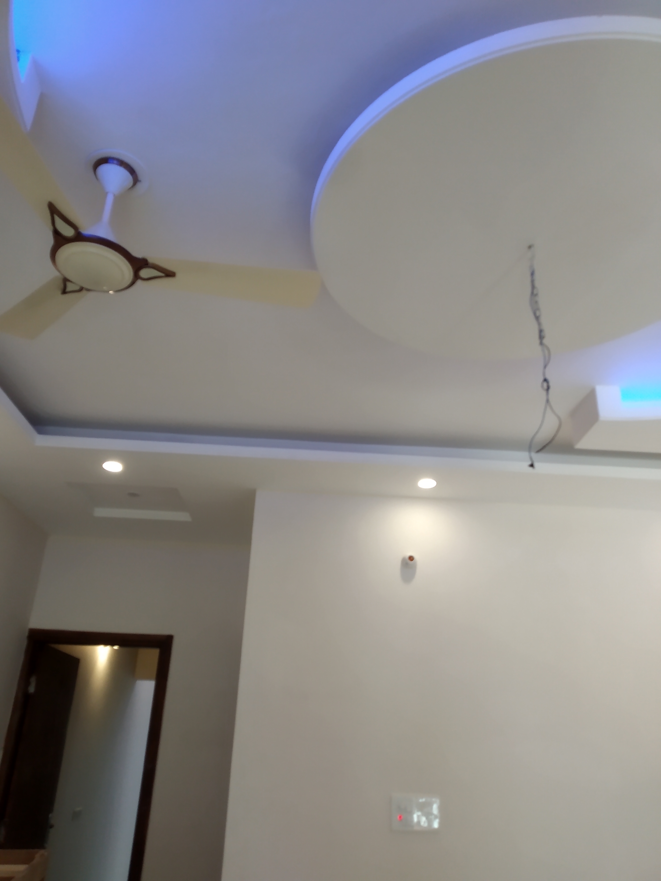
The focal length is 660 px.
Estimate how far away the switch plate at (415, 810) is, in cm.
312.7
